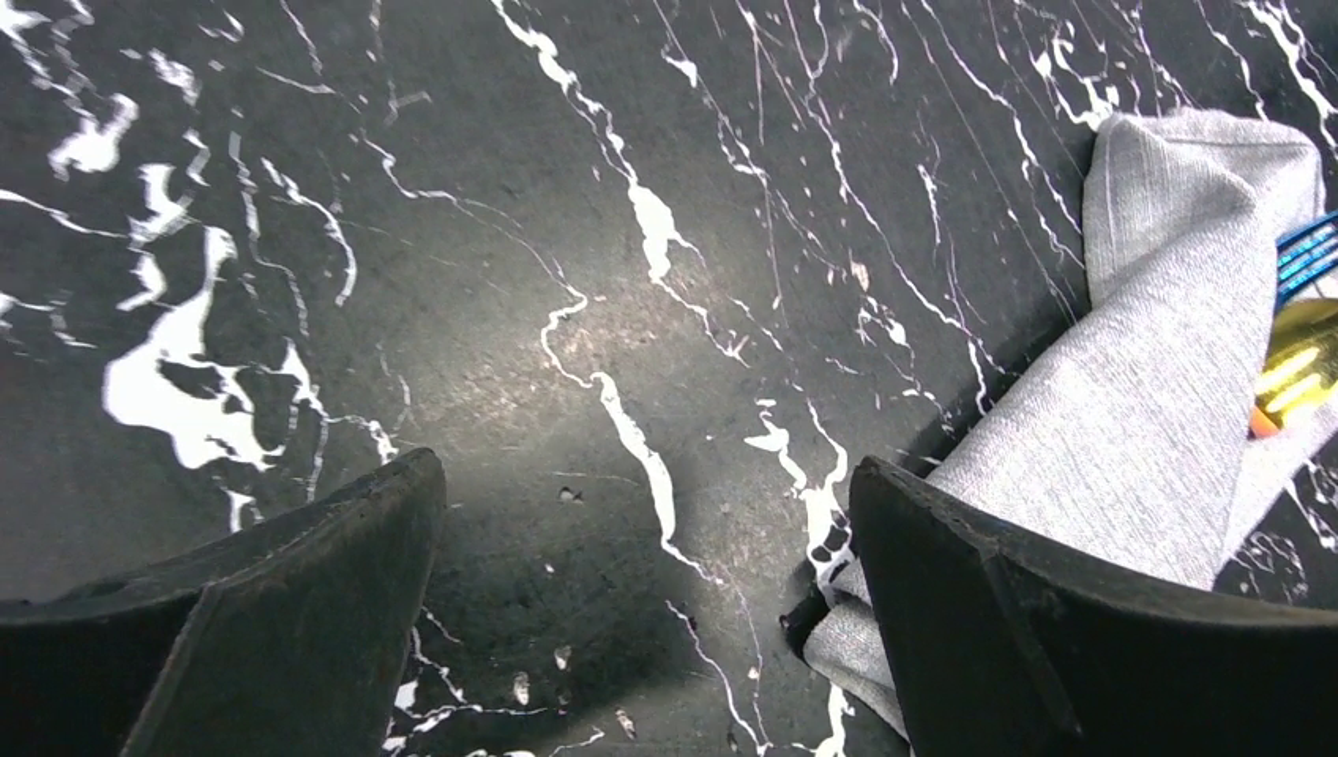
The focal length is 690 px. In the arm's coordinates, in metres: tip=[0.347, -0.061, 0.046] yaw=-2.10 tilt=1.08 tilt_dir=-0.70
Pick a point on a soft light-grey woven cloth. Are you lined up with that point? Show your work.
Soft light-grey woven cloth: pixel (1108, 458)
Where the gripper would land if it went straight down: (607, 473)
Error right in the picture ≈ 0.148 m
Error up in the picture ≈ 0.006 m
Picture right, in the arm's axes = (cos(yaw), sin(yaw)) = (cos(-2.10), sin(-2.10)) = (-0.505, -0.863)
Picture up, in the arm's axes = (-sin(yaw), cos(yaw)) = (0.863, -0.505)
Move = error right · picture right + error up · picture up = 0.148 · (-0.505, -0.863) + 0.006 · (0.863, -0.505) = (-0.070, -0.131) m
Goal = tip + move = (0.347, -0.061) + (-0.070, -0.131) = (0.277, -0.192) m
Length of the move = √((-0.070)² + (-0.131)²) = 0.149 m
Lined up (within 0.02 m)? 0.149 ≥ 0.02, so no
